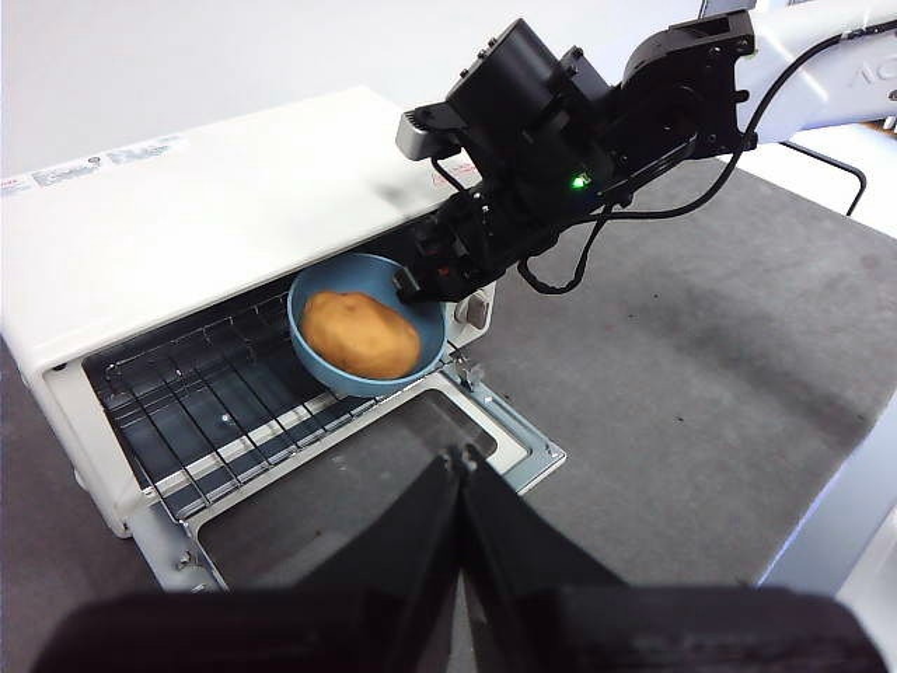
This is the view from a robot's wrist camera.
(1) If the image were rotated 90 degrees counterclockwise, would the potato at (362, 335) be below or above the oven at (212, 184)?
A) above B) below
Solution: A
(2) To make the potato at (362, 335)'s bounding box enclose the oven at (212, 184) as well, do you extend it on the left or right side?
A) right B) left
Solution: B
